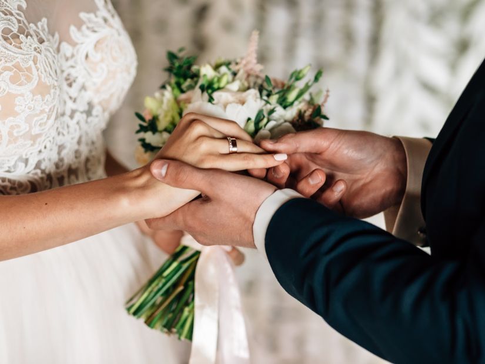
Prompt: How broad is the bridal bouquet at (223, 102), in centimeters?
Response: 19 centimeters

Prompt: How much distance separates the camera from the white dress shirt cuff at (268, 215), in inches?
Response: It's about 24 inches away.

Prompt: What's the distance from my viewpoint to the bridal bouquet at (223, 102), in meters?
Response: The bridal bouquet at (223, 102) sits about 0.68 meters away.

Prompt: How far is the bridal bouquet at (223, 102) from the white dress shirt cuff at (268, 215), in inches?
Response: Roughly 5 inches.

